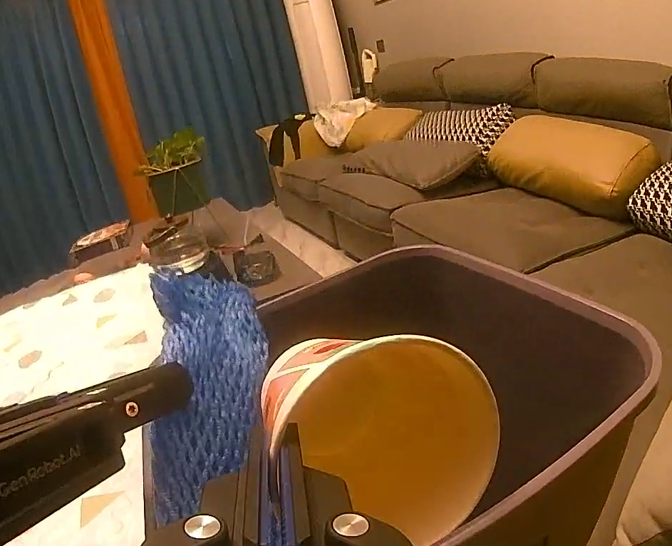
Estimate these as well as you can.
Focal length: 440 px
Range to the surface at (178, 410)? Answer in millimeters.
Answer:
About 152 mm.
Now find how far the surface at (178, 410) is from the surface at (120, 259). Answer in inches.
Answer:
About 57.1 in.
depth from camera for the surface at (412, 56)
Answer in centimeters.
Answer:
About 258.5 cm.
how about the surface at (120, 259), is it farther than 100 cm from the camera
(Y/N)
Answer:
Y.
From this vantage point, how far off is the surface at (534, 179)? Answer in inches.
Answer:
About 56.0 in.
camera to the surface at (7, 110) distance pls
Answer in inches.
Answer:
About 92.4 in.
